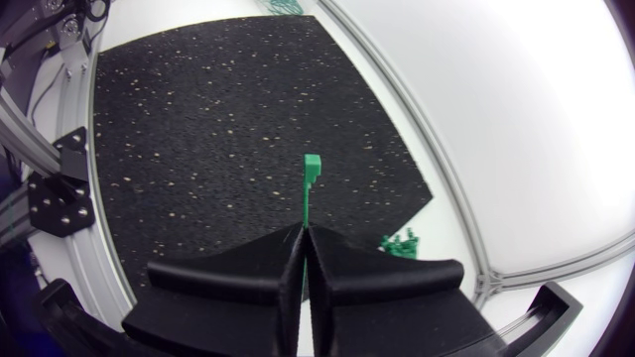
What distance separates the point at (352,165) from the camera? Measure in inches. Maybe 16.1 inches.
The point at (262,188) — depth? Measure in inches. Its depth is about 13.1 inches.
I need the actual distance from the point at (249,61) to the point at (458,175), not the on-screen one. Measure in inches. It's about 22.8 inches.
How far is the point at (262,188) located from the point at (201,123)? Measure in inches. That's roughly 5.7 inches.
I need to know which is nearer the camera, the point at (220,123) or the point at (458,175). That would be the point at (220,123).
Give the depth of the point at (409,218) relative to the camera. Measure in inches. I'd estimate 16.5 inches.
